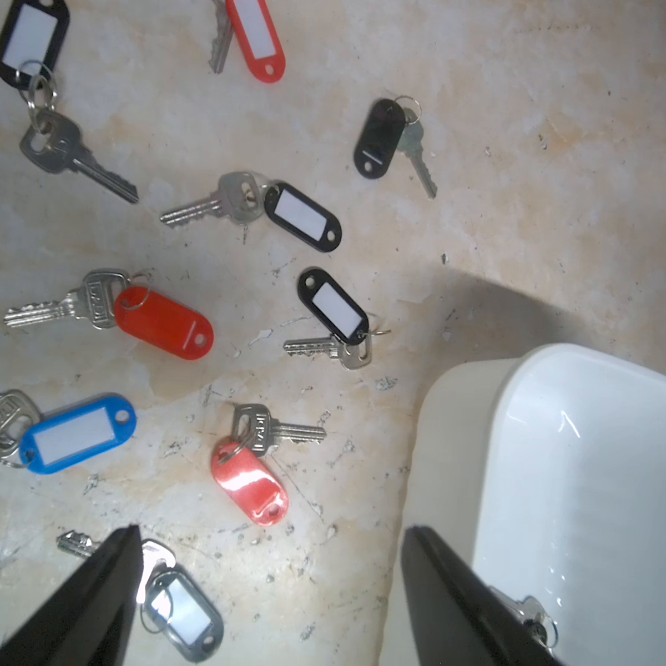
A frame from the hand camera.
Operator: If this photo were rotated a quarter turn counterclockwise, would the black-tagged key at pixel (291,209) end up below or above the blue tag at pixel (80,433)?
Robot: above
Operator: Placing cropped thumbnails of the black-tagged key at pixel (291,209) and the small silver metal key at pixel (61,154) side by side in their original left-to-right order, which would be at the left end, the small silver metal key at pixel (61,154) or the black-tagged key at pixel (291,209)?
Robot: the small silver metal key
Operator: From which side should air be blown at the blue tag at pixel (80,433) to move it toward the photo's middle, right or left?
Robot: left
